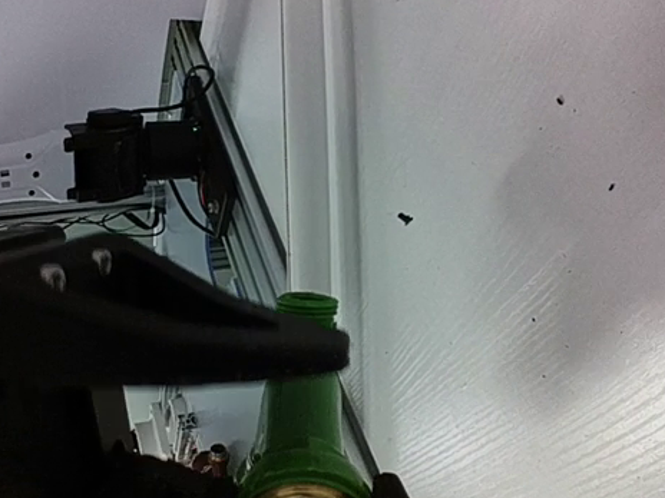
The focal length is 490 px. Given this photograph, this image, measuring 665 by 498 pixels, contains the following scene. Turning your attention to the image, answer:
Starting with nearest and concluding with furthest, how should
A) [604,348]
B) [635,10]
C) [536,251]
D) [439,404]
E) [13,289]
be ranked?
[13,289] → [635,10] → [604,348] → [536,251] → [439,404]

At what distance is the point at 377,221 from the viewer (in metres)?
0.266

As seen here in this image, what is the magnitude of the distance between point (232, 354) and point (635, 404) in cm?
13.4

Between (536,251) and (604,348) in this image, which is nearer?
(604,348)

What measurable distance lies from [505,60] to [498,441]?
6.25 inches

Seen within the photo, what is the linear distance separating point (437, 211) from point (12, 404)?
18.5 cm

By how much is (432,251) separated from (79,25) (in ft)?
1.712

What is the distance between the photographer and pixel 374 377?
285mm

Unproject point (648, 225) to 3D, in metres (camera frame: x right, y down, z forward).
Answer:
(0.098, -0.007, 0.133)

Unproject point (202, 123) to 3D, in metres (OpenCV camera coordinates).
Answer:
(-0.133, -0.130, 0.486)

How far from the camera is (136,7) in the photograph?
0.518 metres

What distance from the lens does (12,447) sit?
3.65 inches

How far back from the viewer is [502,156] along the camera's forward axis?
184 mm

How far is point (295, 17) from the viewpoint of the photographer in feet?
0.856

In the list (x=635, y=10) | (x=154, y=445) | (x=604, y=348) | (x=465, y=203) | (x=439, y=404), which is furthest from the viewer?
(x=154, y=445)

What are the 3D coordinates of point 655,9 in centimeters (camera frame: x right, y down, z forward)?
(10.0, -7.2, 11.7)

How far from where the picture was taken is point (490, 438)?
20.2cm

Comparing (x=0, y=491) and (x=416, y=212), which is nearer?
(x=0, y=491)

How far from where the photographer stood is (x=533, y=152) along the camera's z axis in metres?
0.170

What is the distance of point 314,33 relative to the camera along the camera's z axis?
0.867 feet

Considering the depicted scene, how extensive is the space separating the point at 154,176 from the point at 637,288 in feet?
1.454

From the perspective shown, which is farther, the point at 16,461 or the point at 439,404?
the point at 439,404

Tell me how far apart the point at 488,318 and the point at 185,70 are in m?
0.491
